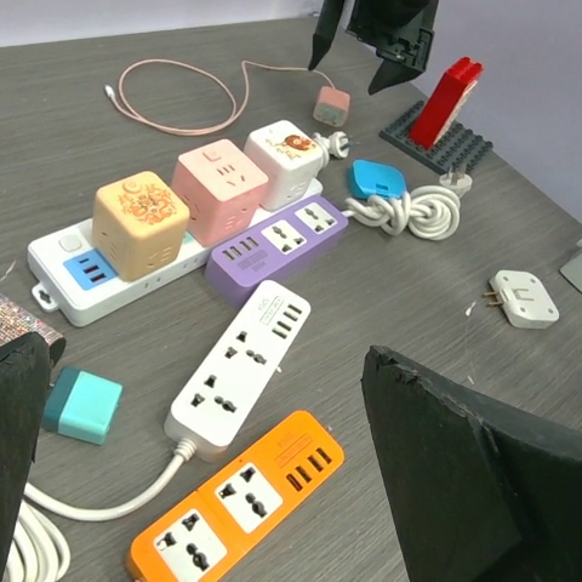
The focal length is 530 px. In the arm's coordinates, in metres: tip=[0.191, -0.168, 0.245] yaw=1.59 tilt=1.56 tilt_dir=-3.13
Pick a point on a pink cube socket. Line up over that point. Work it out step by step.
Pink cube socket: at (218, 182)
Going straight down, the gripper lands at: (134, 541)
Error right in the image ≈ 0.038 m
Error up in the image ≈ 0.258 m
Image right, in the arm's axes = (cos(yaw), sin(yaw)) = (cos(1.59), sin(1.59)) = (-0.019, 1.000)
Image up, in the arm's axes = (-sin(yaw), cos(yaw)) = (-1.000, -0.019)
Move = error right × image right + error up × image up = 0.038 × (-0.019, 1.000) + 0.258 × (-1.000, -0.019) = (-0.259, 0.033) m
New position = tip + move = (0.191, -0.168) + (-0.259, 0.033) = (-0.068, -0.135) m
Length of the move = √((-0.259)² + 0.033²) = 0.261 m
Lined up to begin with (within 0.02 m)? 0.261 ≥ 0.02, so no
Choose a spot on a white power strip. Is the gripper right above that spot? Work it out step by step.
White power strip: at (218, 397)
Going straight down, the gripper lands at: (134, 541)
Error right in the image ≈ 0.051 m
Error up in the image ≈ 0.099 m
Image right, in the arm's axes = (cos(yaw), sin(yaw)) = (cos(1.59), sin(1.59)) = (-0.019, 1.000)
Image up, in the arm's axes = (-sin(yaw), cos(yaw)) = (-1.000, -0.019)
Move = error right × image right + error up × image up = 0.051 × (-0.019, 1.000) + 0.099 × (-1.000, -0.019) = (-0.100, 0.049) m
New position = tip + move = (0.191, -0.168) + (-0.100, 0.049) = (0.091, -0.119) m
Length of the move = √((-0.100)² + 0.049²) = 0.111 m
Lined up (within 0.02 m)? 0.111 ≥ 0.02, so no
